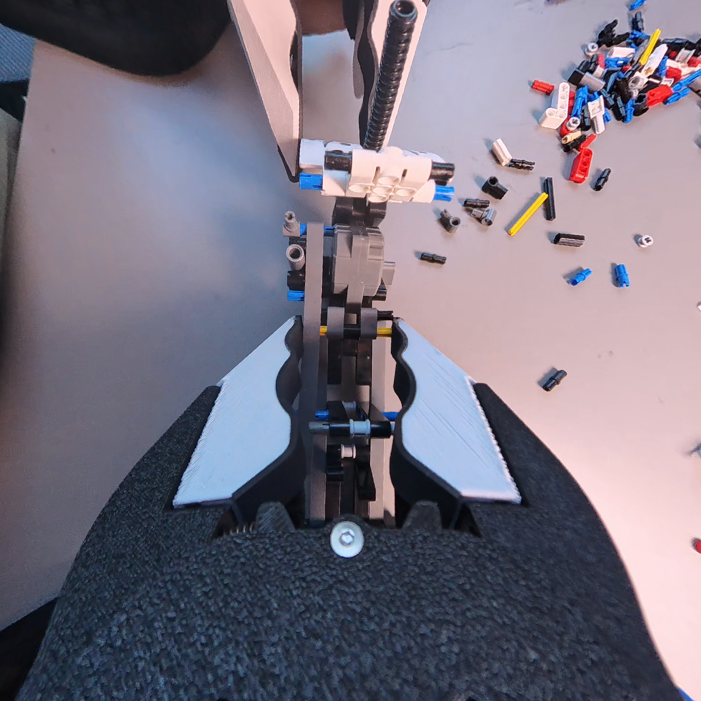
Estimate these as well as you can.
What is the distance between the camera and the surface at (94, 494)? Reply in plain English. The z-distance from the camera to the surface at (94, 494) is 16.7 centimeters.
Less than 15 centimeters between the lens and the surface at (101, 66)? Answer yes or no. No.
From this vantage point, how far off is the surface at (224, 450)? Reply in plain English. As far as I can tell, the surface at (224, 450) is 7.2 centimeters from the camera.
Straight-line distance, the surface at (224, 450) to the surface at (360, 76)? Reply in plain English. The surface at (360, 76) lies at a distance from the surface at (224, 450) of about 17.9 centimeters.
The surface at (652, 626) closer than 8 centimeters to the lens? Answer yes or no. No.
